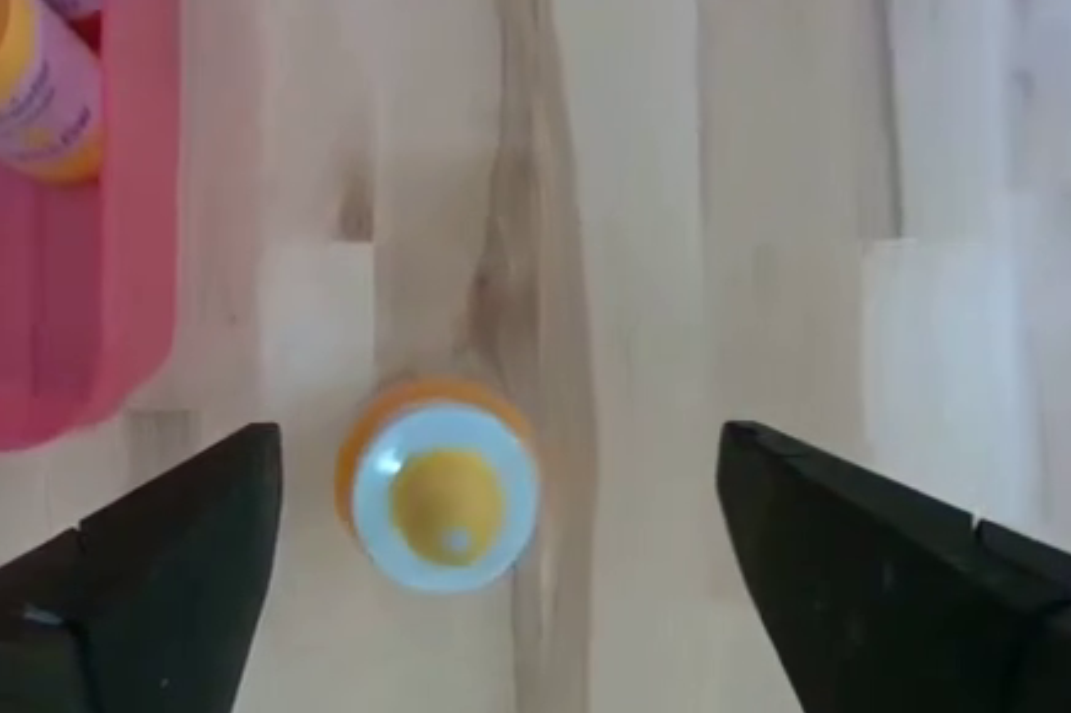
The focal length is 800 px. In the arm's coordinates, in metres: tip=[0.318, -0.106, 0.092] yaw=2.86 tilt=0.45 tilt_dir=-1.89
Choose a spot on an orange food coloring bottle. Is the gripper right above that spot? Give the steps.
Orange food coloring bottle: at (436, 483)
Where the gripper would land: (518, 469)
Error right in the image: about -0.011 m
Error up in the image: about -0.001 m
Image right, in the arm's axes = (cos(yaw), sin(yaw)) = (cos(2.86), sin(2.86)) = (-0.961, 0.278)
Image up, in the arm's axes = (-sin(yaw), cos(yaw)) = (-0.278, -0.961)
Move = error right * image right + error up * image up = -0.011 * (-0.961, 0.278) + (-0.001) * (-0.278, -0.961) = (0.011, -0.002) m
Target = tip + move = (0.318, -0.106) + (0.011, -0.002) = (0.329, -0.108) m
Distance to move = sqrt(0.011^2 + (-0.002)^2) = 0.011 m
Lined up (within 0.02 m)? 0.011 < 0.02, so yes
